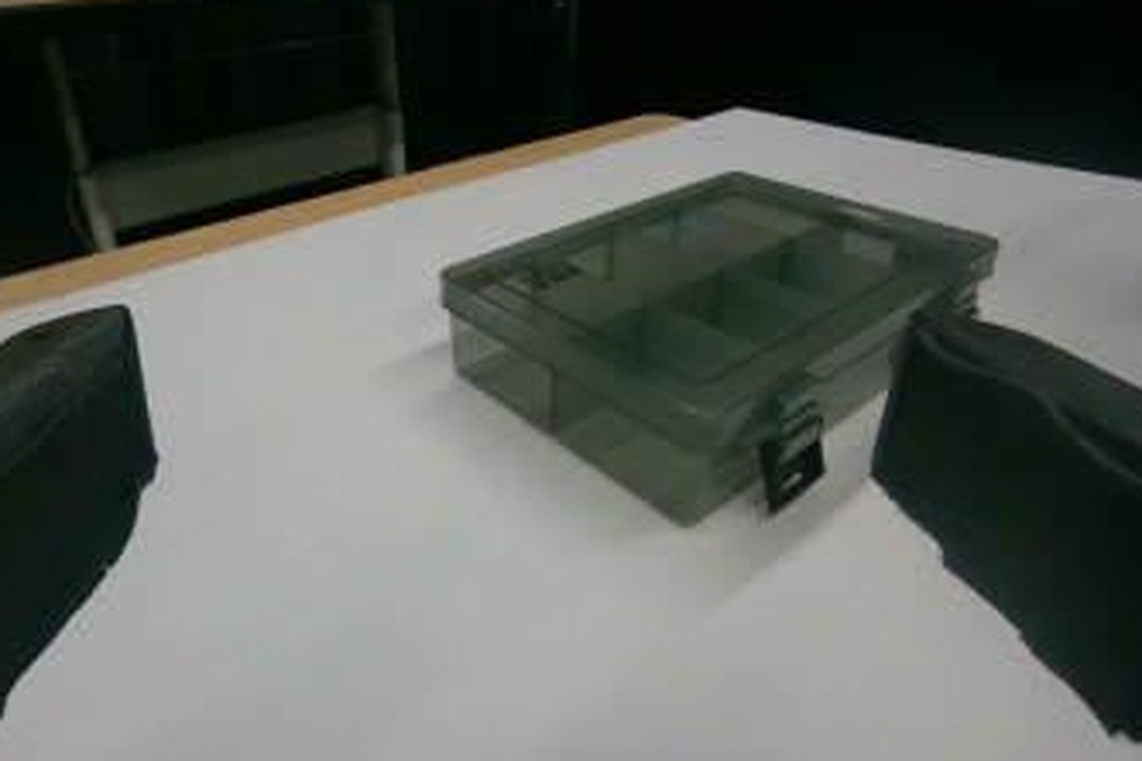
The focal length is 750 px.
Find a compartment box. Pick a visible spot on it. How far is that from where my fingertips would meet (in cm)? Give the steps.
Where the fingertips would meet: at (496, 331), depth ~ 10.8 cm
Compartment box: at (677, 330), depth ~ 27.0 cm
Ahead = object depth - fingertip depth = 27.0 - 10.8 = 16.2 cm
Right of the fingertips ~ 7.3 cm
Down from the fingertips ~ -0.7 cm
Distance = sqrt(ahead**2 + right**2 + down**2) = sqrt(16.2**2 + 7.3**2 + (-0.7)**2) = 17.8 cm
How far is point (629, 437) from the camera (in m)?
0.247
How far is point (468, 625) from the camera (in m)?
0.208
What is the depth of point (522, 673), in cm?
19.4
